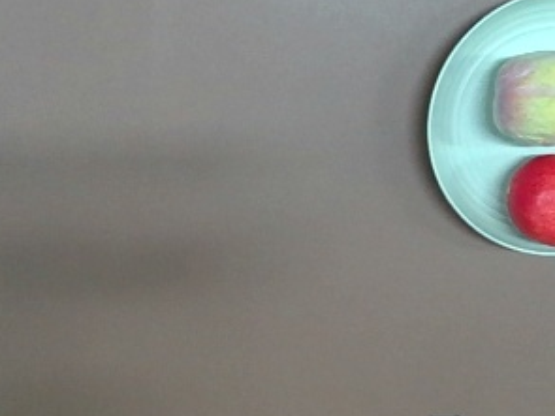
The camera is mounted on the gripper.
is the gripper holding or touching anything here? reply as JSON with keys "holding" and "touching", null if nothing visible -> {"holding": null, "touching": null}
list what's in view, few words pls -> plate, red round fruit, yellow-green and pink fruit, grey surface
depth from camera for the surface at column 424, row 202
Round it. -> The surface at column 424, row 202 sits about 65 cm away.
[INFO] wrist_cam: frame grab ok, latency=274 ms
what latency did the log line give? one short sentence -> The logged latency was 274 ms.
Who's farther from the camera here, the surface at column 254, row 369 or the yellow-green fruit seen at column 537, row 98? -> My answer is the surface at column 254, row 369.
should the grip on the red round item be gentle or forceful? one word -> Gentle
